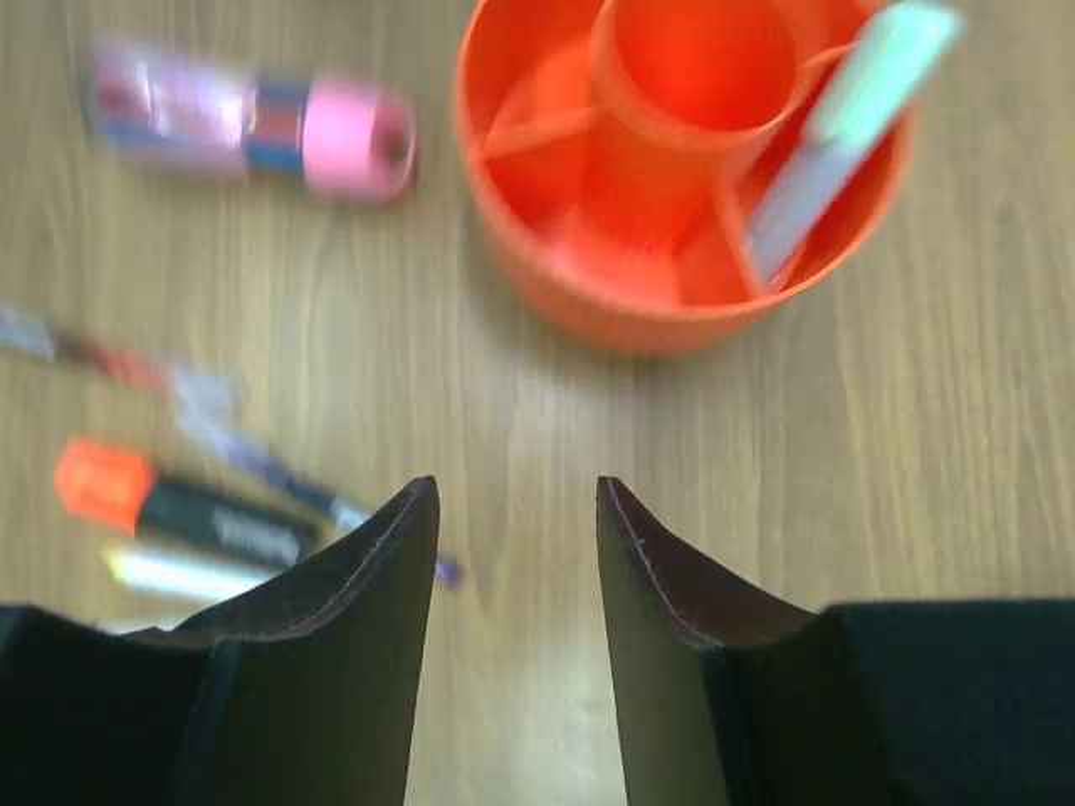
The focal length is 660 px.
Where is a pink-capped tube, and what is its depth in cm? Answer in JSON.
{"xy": [170, 109], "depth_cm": 26.4}
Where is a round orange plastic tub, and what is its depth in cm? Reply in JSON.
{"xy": [629, 126], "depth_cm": 19.4}
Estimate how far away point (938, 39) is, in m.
0.198
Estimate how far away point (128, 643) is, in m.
0.042
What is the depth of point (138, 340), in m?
0.295
